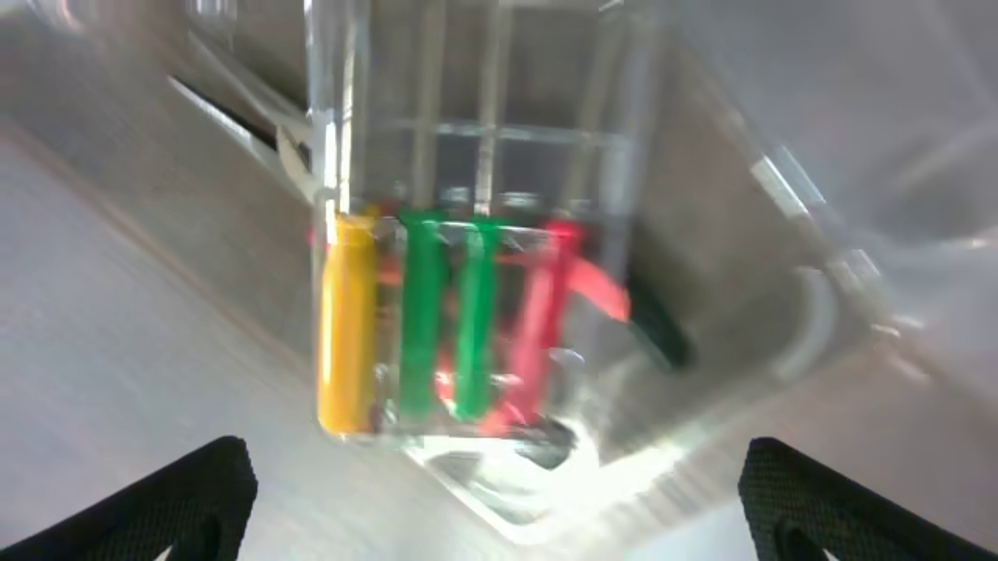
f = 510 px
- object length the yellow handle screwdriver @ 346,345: 5 cm
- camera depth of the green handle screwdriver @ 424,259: 13 cm
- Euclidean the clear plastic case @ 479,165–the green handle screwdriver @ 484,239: 3 cm
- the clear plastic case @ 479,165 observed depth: 15 cm
